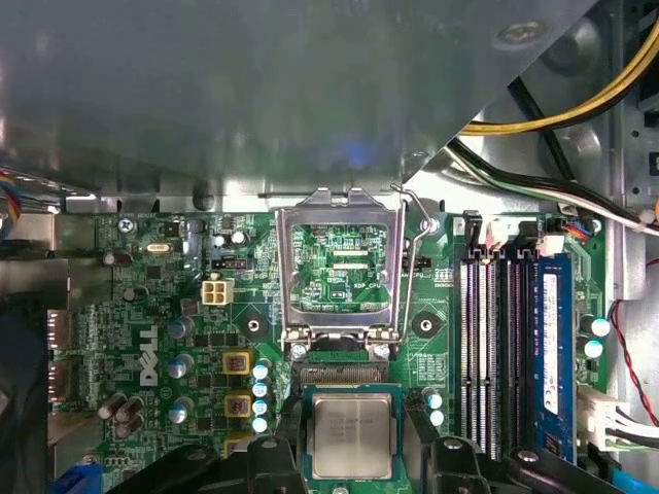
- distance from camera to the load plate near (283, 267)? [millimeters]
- Approximately 159 millimeters.
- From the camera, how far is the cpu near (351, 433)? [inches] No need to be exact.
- Approximately 6 inches.
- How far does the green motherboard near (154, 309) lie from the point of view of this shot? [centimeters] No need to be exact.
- Approximately 18 centimeters.
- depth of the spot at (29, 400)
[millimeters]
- Approximately 124 millimeters.
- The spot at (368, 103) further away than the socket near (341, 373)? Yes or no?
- No.
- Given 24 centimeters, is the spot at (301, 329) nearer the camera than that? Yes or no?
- Yes.
